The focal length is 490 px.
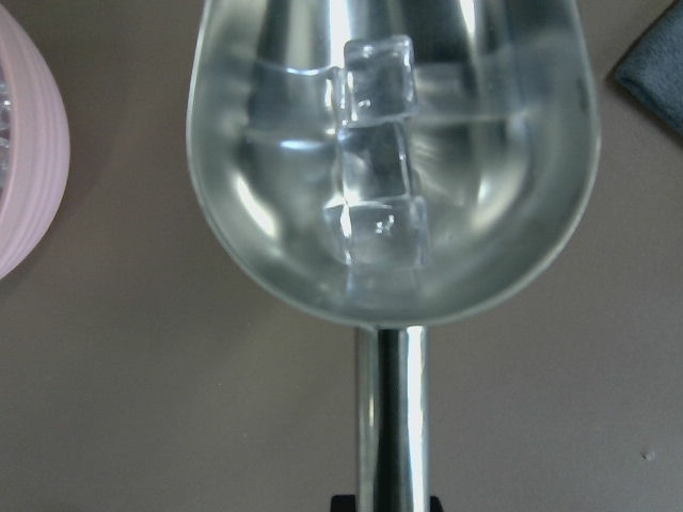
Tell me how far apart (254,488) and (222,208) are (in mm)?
254

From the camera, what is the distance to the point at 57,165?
0.785 feet

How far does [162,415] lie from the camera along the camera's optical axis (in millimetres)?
317

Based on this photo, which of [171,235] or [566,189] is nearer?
[566,189]

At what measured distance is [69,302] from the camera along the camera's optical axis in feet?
1.044

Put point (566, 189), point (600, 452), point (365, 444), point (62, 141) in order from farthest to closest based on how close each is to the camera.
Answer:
point (600, 452) → point (62, 141) → point (566, 189) → point (365, 444)

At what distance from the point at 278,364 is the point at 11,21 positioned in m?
0.221

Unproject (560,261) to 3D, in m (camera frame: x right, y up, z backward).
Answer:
(0.128, -0.004, -0.291)

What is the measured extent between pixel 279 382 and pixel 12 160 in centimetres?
18.6

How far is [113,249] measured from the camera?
0.314 m

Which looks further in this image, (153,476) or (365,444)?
(153,476)

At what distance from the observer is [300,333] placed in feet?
1.005

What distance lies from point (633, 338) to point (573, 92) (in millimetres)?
178

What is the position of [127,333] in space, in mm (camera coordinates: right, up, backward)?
(-138, -51, -316)

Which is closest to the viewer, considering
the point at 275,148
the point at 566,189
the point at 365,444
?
the point at 365,444

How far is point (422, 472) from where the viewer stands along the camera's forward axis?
0.092 meters

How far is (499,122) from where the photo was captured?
0.136 m

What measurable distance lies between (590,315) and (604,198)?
2.70 inches

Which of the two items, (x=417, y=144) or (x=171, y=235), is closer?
(x=417, y=144)

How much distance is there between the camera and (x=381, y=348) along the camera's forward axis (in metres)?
0.086

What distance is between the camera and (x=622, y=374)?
0.957ft

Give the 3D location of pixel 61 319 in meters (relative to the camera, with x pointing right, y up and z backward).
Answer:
(-0.182, -0.042, -0.319)
